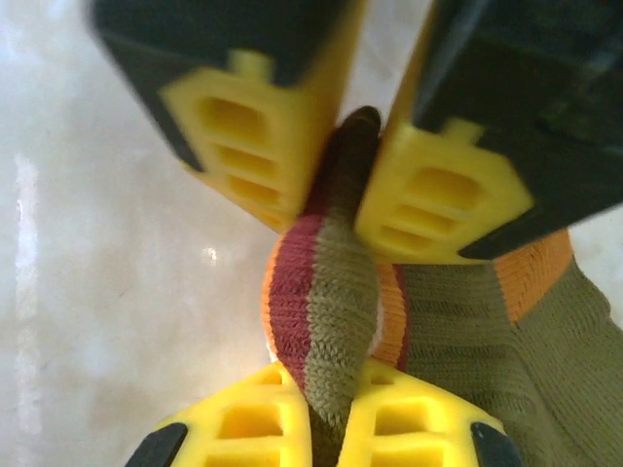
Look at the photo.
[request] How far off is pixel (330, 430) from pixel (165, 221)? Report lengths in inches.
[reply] I'd say 2.7 inches.
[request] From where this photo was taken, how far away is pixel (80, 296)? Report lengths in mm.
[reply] Around 96 millimeters.
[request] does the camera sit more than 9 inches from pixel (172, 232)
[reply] no
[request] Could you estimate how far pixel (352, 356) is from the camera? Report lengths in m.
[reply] I'd estimate 0.073 meters.
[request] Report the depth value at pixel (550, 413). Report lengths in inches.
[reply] The depth is 4.7 inches.
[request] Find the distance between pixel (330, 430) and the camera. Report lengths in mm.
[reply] The depth is 64 millimeters.
